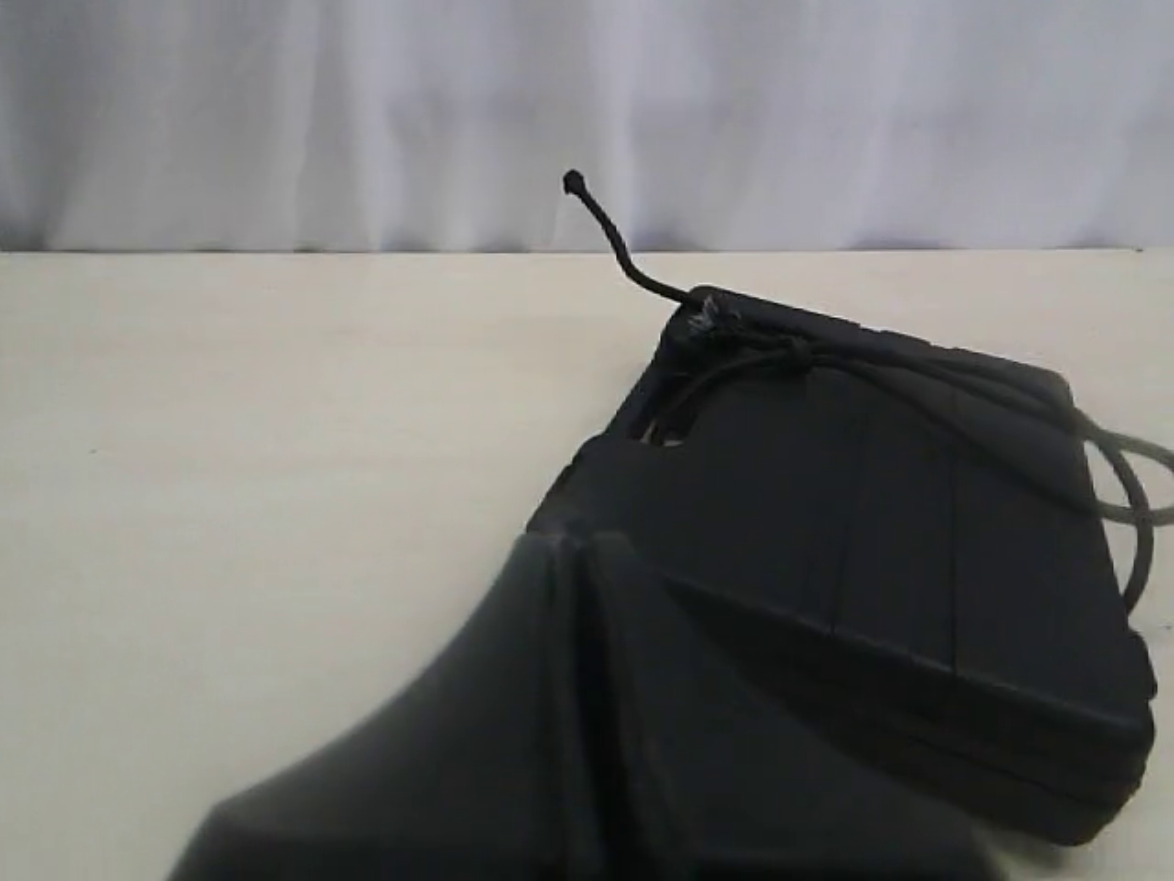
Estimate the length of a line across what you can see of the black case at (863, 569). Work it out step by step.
Real span ≈ 23.5 cm
Opposite edges: (613, 422), (1152, 740)
Span in the image = sqrt((1152 - 613)^2 + (740 - 422)^2) = 626 px
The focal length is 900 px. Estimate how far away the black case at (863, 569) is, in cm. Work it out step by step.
Distance = focal length * real span / span in the image = 900 * 23.5 / 626 = 33.8 cm
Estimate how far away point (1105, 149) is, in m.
0.797
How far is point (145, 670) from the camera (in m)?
0.339
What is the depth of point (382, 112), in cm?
62.7
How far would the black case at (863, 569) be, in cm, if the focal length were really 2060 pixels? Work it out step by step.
Distance = focal length * real span / span in the image = 2060 * 23.5 / 626 = 77.3 cm
